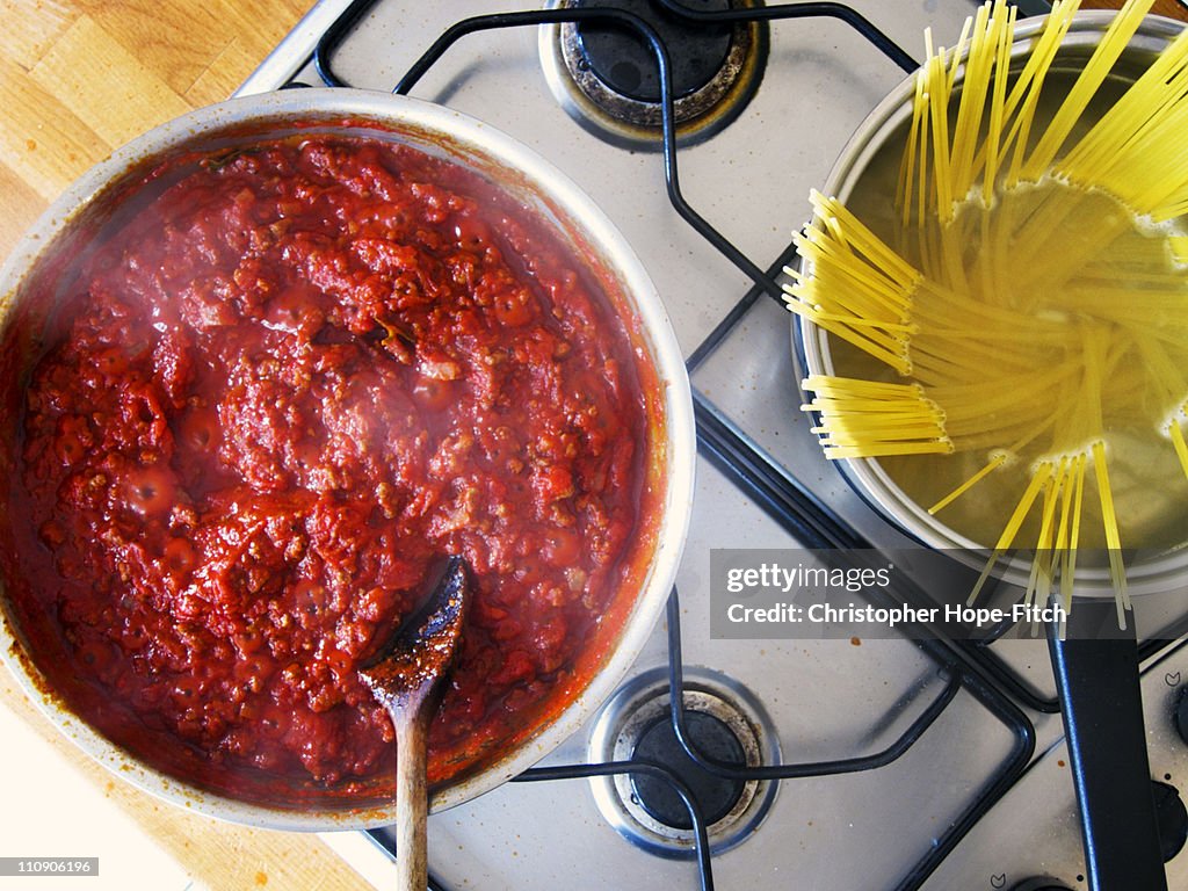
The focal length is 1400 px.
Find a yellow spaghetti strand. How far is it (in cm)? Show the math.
Location: (1109, 530)
Opposite edges: (1098, 440), (1124, 628)
Apparent span = sqrt((1124 - 1098)**2 + (628 - 440)**2) = 190 px
Actual span ~ 6.8 cm
Distance from the camera = focal length * actual span / apparent span = 1400 * 6.8 / 190 = 50.1 cm
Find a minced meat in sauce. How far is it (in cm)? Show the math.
Location: (328, 455)
Opposite edges: (109, 697), (537, 223)
Apparent span = sqrt((537 - 109)**2 + (697 - 223)**2) = 639 px
Actual span ~ 23.3 cm
Distance from the camera = focal length * actual span / apparent span = 1400 * 23.3 / 639 = 51.0 cm
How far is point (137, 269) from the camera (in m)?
0.507
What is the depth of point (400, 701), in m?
0.502
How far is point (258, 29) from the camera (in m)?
0.576
